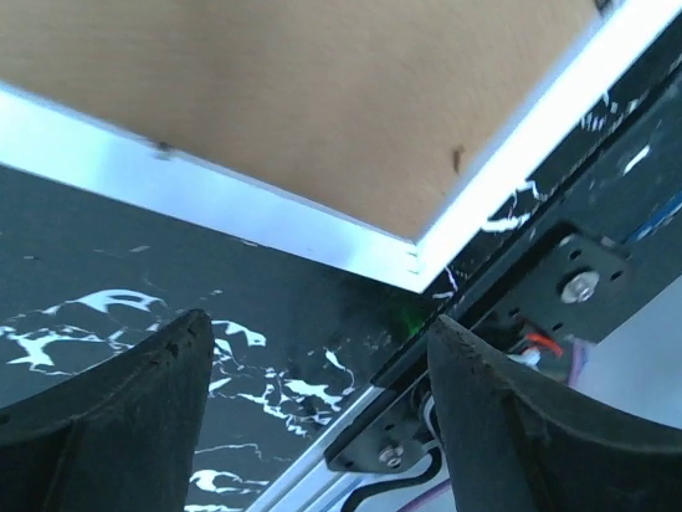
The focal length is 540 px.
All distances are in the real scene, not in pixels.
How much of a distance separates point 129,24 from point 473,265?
0.173 m

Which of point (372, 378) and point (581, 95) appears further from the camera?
point (372, 378)

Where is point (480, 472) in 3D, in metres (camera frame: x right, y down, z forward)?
(0.026, 0.040, 0.100)

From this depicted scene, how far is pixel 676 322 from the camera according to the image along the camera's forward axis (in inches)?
13.63

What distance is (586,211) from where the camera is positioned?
245 mm

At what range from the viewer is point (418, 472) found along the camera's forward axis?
36.1 centimetres

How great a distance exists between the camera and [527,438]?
78mm

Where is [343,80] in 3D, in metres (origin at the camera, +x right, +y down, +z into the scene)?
(0.001, -0.045, 0.138)

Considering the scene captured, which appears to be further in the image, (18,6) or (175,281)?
(175,281)

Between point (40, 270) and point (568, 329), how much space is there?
26.8 cm

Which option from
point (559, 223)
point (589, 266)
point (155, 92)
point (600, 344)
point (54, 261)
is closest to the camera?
point (155, 92)

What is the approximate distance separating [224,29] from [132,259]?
0.298ft

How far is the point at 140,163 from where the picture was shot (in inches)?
5.26

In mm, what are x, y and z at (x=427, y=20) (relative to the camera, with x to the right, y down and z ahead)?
(22, -59, 134)

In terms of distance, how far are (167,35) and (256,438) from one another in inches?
8.62

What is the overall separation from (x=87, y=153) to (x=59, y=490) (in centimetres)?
8.6

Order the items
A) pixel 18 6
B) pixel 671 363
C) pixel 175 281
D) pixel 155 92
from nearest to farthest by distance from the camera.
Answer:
pixel 18 6 → pixel 155 92 → pixel 175 281 → pixel 671 363

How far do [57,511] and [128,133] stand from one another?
3.57 inches

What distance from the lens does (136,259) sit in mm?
181

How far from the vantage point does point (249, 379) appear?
24.5 centimetres

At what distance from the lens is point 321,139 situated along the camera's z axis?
5.84 inches

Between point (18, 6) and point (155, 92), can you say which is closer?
point (18, 6)

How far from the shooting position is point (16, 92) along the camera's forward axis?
0.114 metres
